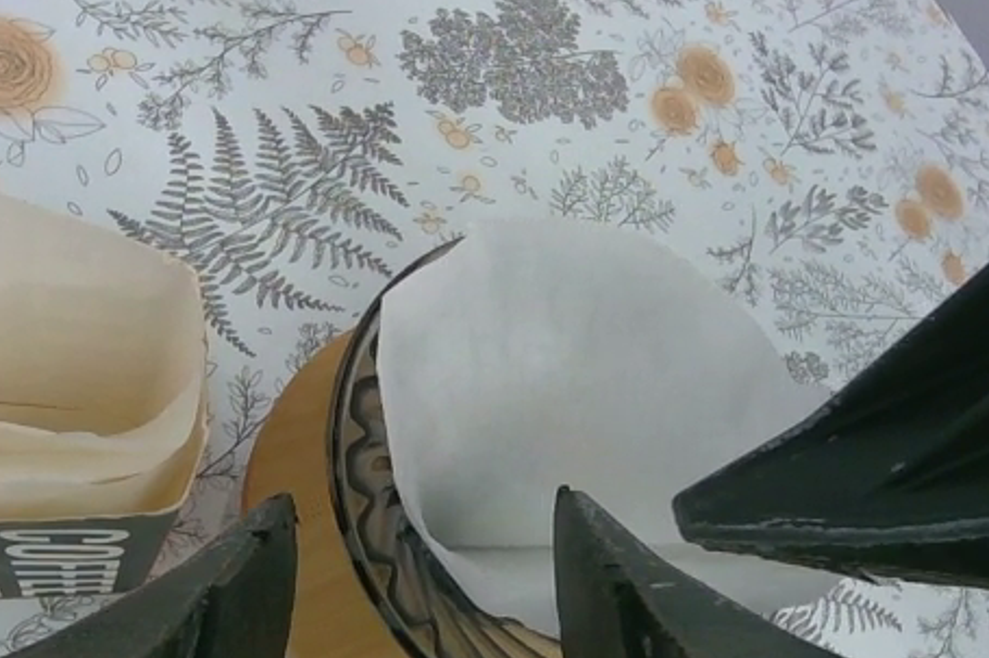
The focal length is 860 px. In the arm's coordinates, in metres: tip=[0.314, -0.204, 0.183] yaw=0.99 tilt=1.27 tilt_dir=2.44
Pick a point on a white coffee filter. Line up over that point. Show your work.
White coffee filter: at (574, 394)
Spot straight below the gripper: (393, 539)
Offset right in the image ≈ 0.038 m
Offset up in the image ≈ 0.032 m
Image right, in the arm's axes = (cos(yaw), sin(yaw)) = (cos(0.99), sin(0.99)) = (0.549, 0.836)
Image up, in the arm's axes = (-sin(yaw), cos(yaw)) = (-0.836, 0.549)
Move = offset right × image right + offset up × image up = 0.038 × (0.549, 0.836) + 0.032 × (-0.836, 0.549) = (-0.006, 0.049) m
Goal = tip + move = (0.314, -0.204) + (-0.006, 0.049) = (0.308, -0.155) m
Distance to move = √((-0.006)² + 0.049²) = 0.049 m
Lined up to begin with (within 0.02 m)? 0.049 ≥ 0.02, so no
